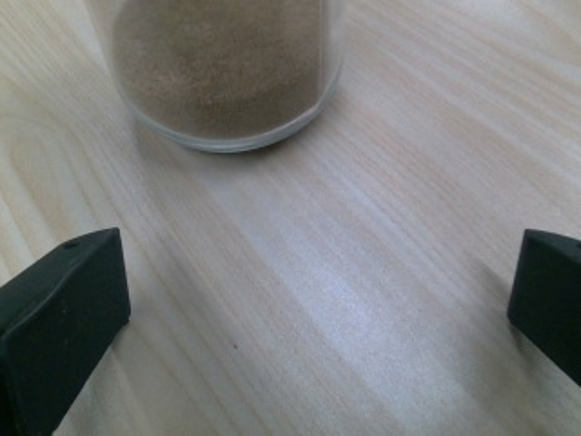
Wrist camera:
Operator: What's the distance to pixel <227, 173> from the camera position?
Robot: 12.6 cm.
Operator: How far is pixel <173, 57> from me, looking through this camera?
Robot: 10.1 cm.
Operator: From pixel <100, 122>, how far is pixel <389, 133>?
Robot: 9.9 cm.
Operator: 19 cm — is pixel <389, 133> closer than that to the camera?
Robot: Yep.
